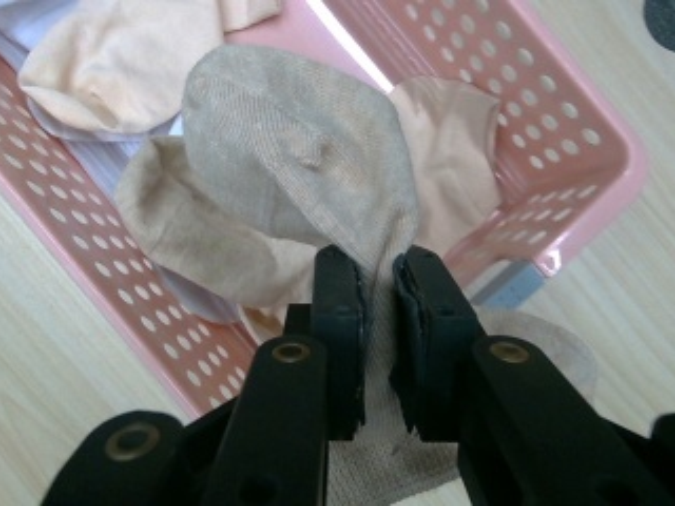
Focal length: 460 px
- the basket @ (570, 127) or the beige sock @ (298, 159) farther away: basket
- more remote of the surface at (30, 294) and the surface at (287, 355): surface at (30, 294)
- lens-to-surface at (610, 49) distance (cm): 27.1
